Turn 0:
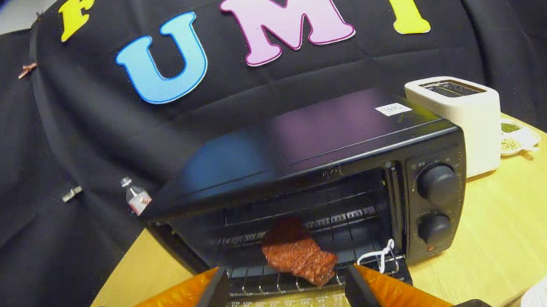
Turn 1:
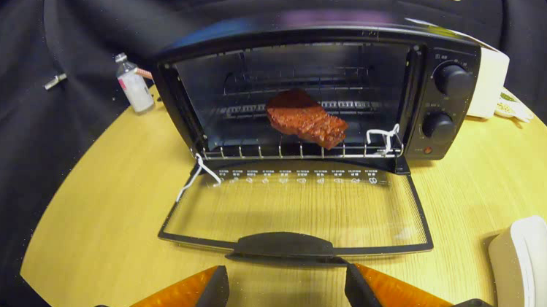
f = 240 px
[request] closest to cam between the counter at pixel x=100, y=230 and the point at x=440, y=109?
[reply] The point at x=440, y=109
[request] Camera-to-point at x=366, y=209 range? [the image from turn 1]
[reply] 245mm
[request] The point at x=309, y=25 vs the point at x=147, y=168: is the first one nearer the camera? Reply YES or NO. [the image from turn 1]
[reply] YES
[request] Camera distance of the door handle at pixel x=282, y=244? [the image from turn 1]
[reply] 184mm
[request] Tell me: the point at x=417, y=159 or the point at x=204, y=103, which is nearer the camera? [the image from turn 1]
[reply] The point at x=417, y=159
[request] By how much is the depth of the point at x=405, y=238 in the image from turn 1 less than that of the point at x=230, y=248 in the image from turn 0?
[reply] 120mm
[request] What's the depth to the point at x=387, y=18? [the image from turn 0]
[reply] 592mm
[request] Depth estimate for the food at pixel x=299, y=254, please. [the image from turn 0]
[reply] 211mm
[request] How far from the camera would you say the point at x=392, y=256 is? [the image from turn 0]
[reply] 209mm
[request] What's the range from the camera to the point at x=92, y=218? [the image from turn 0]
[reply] 692mm
